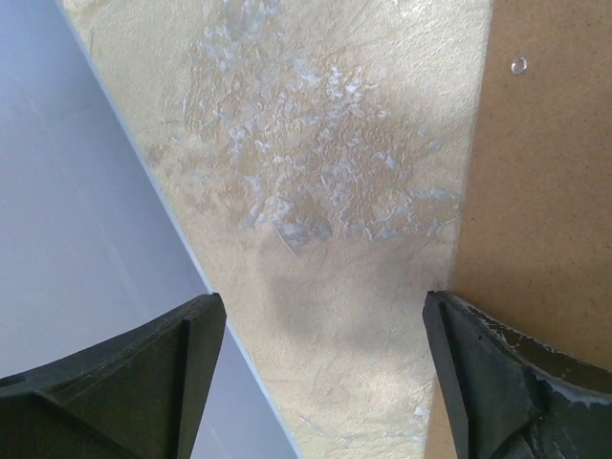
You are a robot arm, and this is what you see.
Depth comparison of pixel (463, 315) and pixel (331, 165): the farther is pixel (331, 165).
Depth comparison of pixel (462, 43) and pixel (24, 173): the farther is pixel (24, 173).
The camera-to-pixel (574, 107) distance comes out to 11 centimeters.
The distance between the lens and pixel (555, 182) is 12 centimeters.
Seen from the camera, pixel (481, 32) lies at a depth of 11 centimeters.
